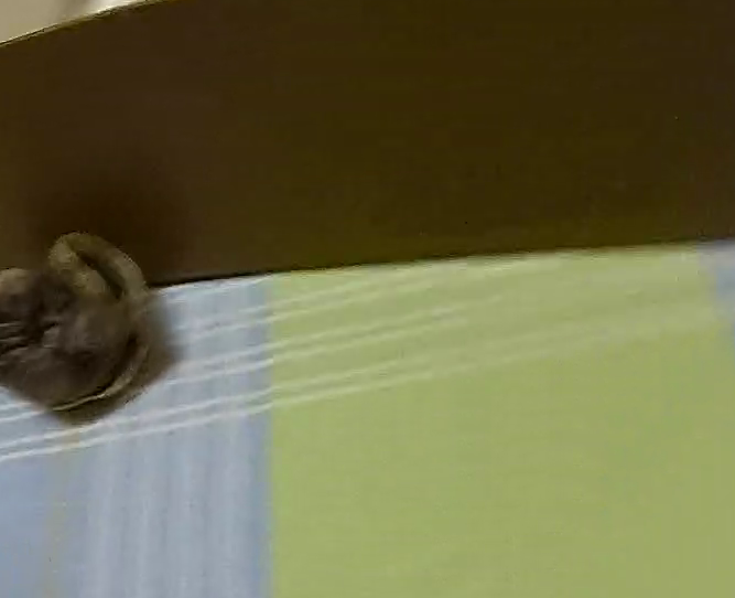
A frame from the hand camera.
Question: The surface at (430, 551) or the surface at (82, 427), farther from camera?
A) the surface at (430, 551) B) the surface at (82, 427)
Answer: B) the surface at (82, 427)

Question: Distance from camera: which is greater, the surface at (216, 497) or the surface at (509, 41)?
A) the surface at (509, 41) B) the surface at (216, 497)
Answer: B) the surface at (216, 497)

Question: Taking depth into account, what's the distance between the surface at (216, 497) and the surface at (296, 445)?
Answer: 29 millimeters

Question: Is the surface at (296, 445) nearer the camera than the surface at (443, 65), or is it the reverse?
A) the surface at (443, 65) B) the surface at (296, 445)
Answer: A) the surface at (443, 65)

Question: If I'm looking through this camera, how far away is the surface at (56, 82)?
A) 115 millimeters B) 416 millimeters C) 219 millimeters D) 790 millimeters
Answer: C) 219 millimeters

